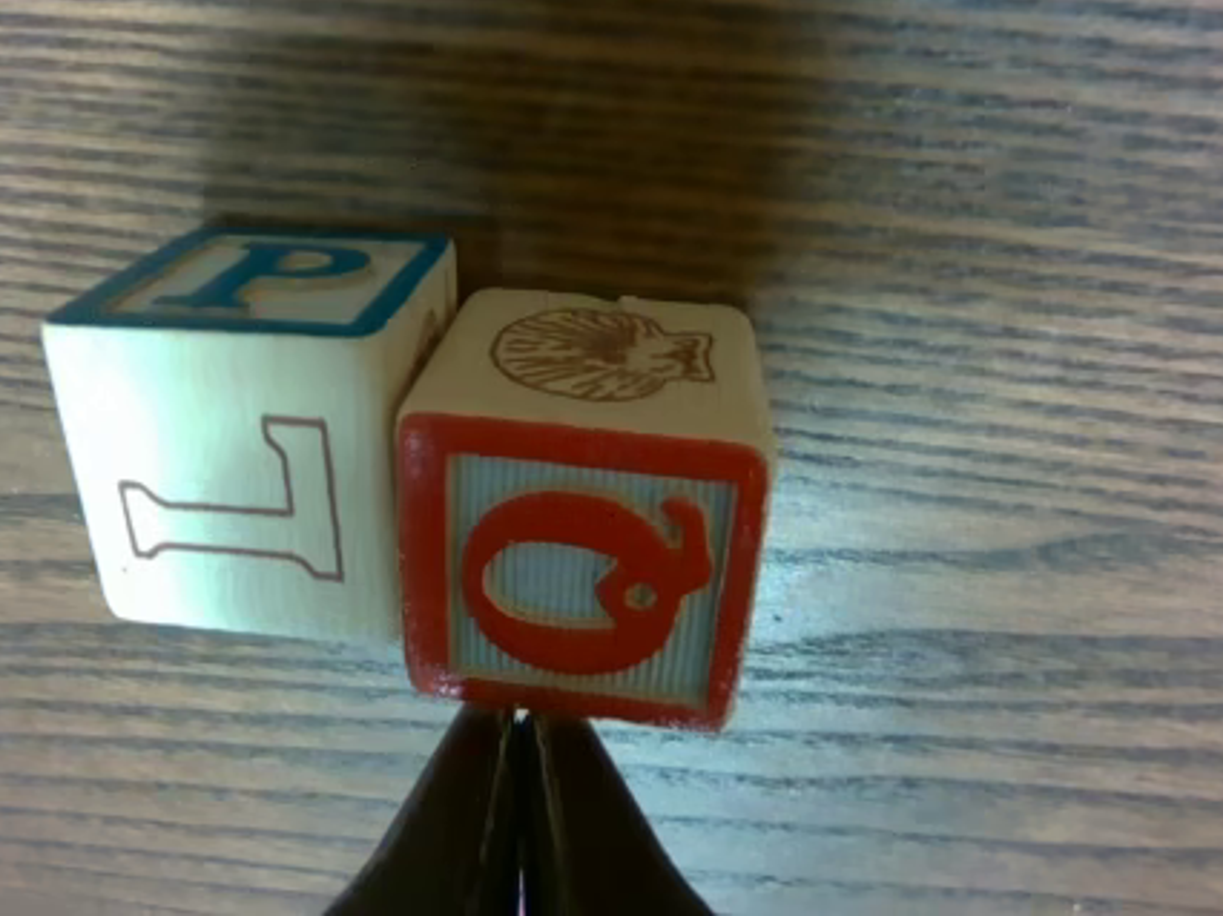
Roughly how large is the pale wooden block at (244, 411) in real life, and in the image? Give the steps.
Real span ≈ 4.0 cm
Endpoints: (232, 629), (254, 231)
Span in pixels = √((254 − 232)² + (629 − 231)²) = 399 px
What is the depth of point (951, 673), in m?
0.112
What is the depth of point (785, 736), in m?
0.120
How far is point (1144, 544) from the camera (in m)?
0.101
